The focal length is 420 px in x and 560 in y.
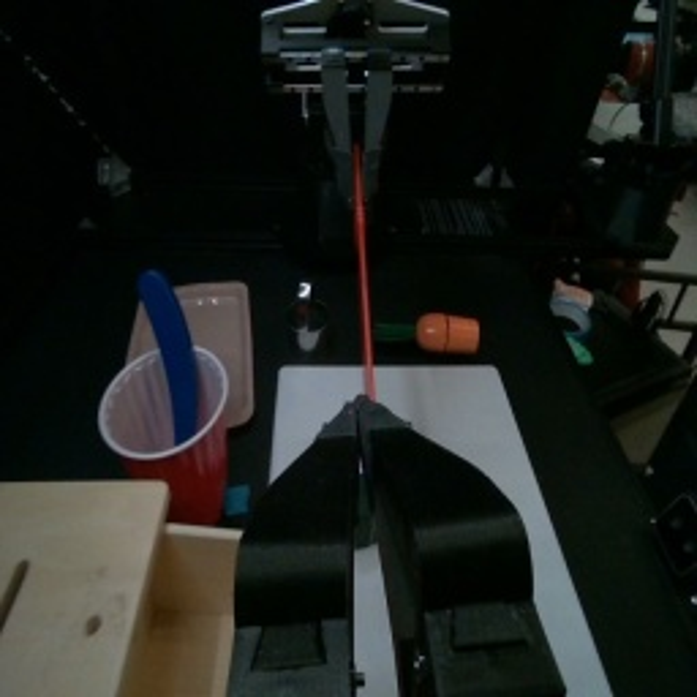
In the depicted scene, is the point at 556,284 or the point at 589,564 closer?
the point at 589,564

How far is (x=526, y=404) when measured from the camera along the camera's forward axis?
50.6 centimetres

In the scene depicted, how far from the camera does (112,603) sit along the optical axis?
234mm

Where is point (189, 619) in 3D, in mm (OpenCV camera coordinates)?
(-125, 154, 326)

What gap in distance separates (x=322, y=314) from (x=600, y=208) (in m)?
0.567

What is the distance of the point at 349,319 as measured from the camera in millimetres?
588

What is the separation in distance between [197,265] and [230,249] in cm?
6.0

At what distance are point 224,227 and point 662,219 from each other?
756 millimetres

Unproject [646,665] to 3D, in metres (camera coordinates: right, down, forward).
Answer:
(0.238, 0.186, 0.334)

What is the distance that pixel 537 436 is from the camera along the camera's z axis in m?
0.474

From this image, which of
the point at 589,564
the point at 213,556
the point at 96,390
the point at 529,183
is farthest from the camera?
the point at 529,183

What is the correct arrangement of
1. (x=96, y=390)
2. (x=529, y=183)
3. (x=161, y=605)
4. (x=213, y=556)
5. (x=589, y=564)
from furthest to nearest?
(x=529, y=183)
(x=96, y=390)
(x=589, y=564)
(x=161, y=605)
(x=213, y=556)

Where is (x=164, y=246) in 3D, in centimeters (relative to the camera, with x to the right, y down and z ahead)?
(-30.1, -13.5, 68.2)

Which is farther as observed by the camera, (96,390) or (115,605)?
(96,390)

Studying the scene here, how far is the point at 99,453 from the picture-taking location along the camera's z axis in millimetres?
432

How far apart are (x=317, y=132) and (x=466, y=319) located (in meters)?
0.336

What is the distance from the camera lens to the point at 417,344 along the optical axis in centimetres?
55.8

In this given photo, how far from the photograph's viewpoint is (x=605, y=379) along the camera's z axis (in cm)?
79.9

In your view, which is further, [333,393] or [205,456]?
[333,393]

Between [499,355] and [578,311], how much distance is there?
47.3 cm

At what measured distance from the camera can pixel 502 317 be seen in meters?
0.612

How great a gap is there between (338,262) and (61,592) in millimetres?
499

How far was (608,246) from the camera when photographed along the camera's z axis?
2.439 feet
